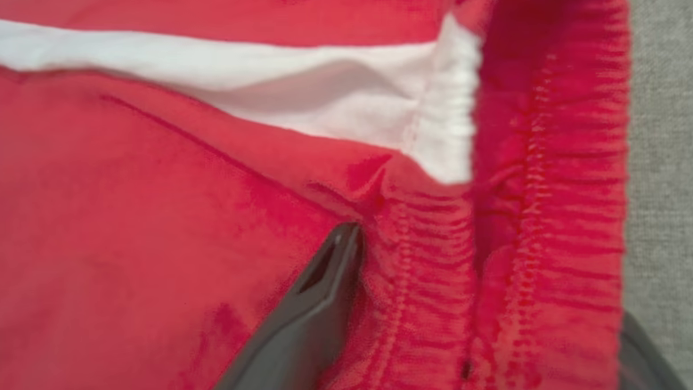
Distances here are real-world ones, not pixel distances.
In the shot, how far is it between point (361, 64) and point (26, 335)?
111 millimetres

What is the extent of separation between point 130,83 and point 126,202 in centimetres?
3.5

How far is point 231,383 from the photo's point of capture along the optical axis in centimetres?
7.0

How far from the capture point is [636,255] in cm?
8.3

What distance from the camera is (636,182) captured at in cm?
8.7

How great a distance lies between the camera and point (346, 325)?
3.48 inches

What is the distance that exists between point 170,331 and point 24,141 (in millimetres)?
90

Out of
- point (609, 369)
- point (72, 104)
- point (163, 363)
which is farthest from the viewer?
point (72, 104)

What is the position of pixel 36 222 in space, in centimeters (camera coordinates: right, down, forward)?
(-8.8, 0.8, 14.2)

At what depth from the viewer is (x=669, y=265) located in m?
0.080

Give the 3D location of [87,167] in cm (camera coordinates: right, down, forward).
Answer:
(-7.4, -0.8, 14.2)

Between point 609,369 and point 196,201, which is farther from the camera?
point 196,201

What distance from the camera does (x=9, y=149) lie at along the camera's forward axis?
158 millimetres

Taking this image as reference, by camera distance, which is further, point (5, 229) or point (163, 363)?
point (5, 229)

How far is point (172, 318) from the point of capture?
113mm

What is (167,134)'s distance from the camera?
0.448 ft

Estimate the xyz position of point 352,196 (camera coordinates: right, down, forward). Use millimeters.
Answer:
(2, 0, 99)

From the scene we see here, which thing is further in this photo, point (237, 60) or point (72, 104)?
point (72, 104)

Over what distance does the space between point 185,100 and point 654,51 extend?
12.3 cm

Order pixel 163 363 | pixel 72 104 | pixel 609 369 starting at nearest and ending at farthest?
pixel 609 369 < pixel 163 363 < pixel 72 104

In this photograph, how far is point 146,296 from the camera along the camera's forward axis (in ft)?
0.392

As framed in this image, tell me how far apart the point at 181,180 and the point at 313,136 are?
1.70 inches

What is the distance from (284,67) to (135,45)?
53 millimetres
